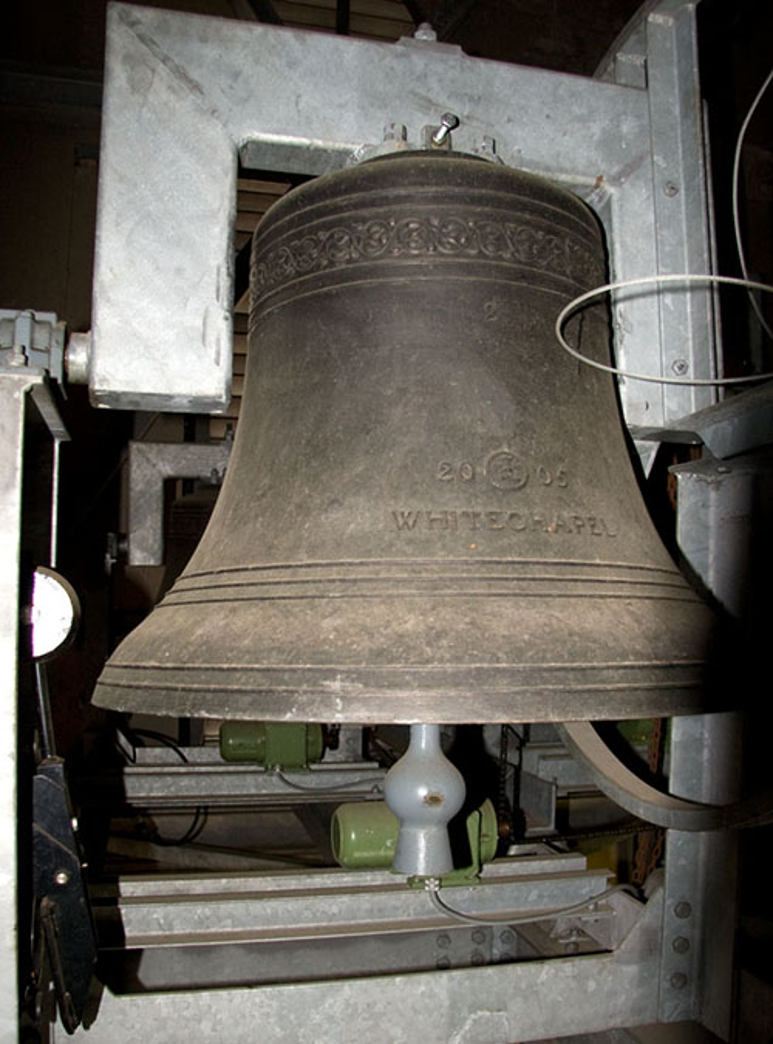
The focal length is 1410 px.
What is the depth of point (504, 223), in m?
1.536
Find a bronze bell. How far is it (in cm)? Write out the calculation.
Pixel: (421, 477)
Edge pixels: (402, 718), (453, 156)
Span in pixels = √((453 − 402)² + (718 − 156)²) = 564 px
Actual span ≈ 59.0 cm
Distance from the camera = focal length × actual span / span in pixels = 1410 × 59.0 / 564 = 147.5 cm
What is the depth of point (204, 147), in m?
1.649
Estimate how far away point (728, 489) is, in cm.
188.9
